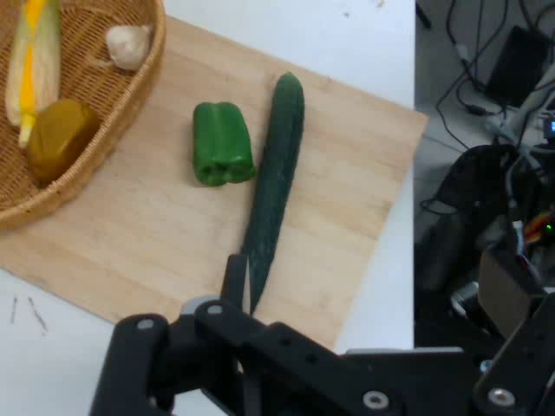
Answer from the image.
3D dist the point at column 58, row 89 to the cucumber at column 273, row 195	27 cm
camera-to-wicker basket at column 115, row 122 distance	53 cm
dist the point at column 244, row 152 to the wooden cutting board at column 347, row 173	13 cm
camera range to the wooden cutting board at column 347, row 173	59 cm
the green pepper at column 223, row 142 distance from lens	53 cm
camera range to the cucumber at column 273, row 195	54 cm
depth reading for the point at column 244, row 152	53 cm
distance camera to the garlic bulb at column 128, row 43	58 cm
